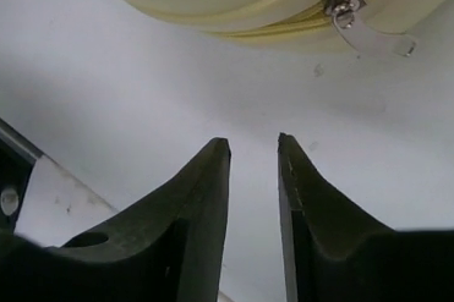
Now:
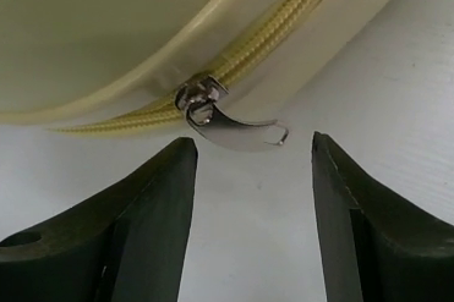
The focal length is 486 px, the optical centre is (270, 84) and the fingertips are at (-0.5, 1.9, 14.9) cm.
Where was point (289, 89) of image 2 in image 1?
[418, 11]
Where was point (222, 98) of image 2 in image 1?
[361, 8]
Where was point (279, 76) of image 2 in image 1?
out of view
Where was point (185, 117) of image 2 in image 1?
[332, 23]
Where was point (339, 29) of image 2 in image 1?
out of view
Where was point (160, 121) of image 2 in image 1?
[306, 29]
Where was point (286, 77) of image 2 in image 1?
out of view
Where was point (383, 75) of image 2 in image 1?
out of view
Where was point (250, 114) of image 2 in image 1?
[384, 25]
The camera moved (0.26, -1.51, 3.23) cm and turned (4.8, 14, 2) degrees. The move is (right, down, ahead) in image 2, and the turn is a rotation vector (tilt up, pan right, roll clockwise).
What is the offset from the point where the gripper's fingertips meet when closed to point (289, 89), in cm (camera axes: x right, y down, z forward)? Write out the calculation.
In image 1: (418, 11)
Lens distortion: small
With the camera's turn undone = (418, 11) rotated by (-4.8, -14, -2) degrees = (292, 52)
Shift in y = 52 - 89 = -37 px
Pixels from centre = 52 - 84 = -32 px
Depth = (focal length · move down - pixels from centre · move ahead) / shift = (486 · (-1.51) - (-32) · 3.23) / (-37) = (-733.86 - (-103.36)) / (-37) = -630.5 / (-37) = 17.0 cm
Right of the camera = (x - centre x) · depth / focal length = (289 - 270) · 17.0 / 486 = 0.7 cm
Down from the camera = (y - centre y) · depth / focal length = (89 - 84) · 17.0 / 486 = 0.2 cm
From the fingertips = (right, down, depth) - fingertips = (0.7, 0.2, 17.0) - (-0.5, 1.9, 14.9) = (1.2, -1.7, 2.1) cm
Is that point where the fingertips would close? no
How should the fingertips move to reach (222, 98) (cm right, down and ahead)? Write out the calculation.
In image 1: (361, 8)
Lens distortion: small
With the camera's turn undone = (361, 8) rotated by (-4.8, -14, -2) degrees = (239, 49)
Shift in y = 49 - 98 = -49 px
Pixels from centre = 49 - 84 = -35 px
Depth = (focal length · move down - pixels from centre · move ahead) / shift = (486 · (-1.51) - (-35) · 3.23) / (-49) = (-733.86 - (-113.05)) / (-49) = -620.81 / (-49) = 12.7 cm
Right of the camera = (x - centre x) · depth / focal length = (222 - 270) · 12.7 / 486 = -1.3 cm
Down from the camera = (y - centre y) · depth / focal length = (98 - 84) · 12.7 / 486 = 0.4 cm
From the fingertips = (right, down, depth) - fingertips = (-1.3, 0.4, 12.7) - (-0.5, 1.9, 14.9) = (-0.8, -1.5, -2.2) cm
Is that point where the fingertips would close? no
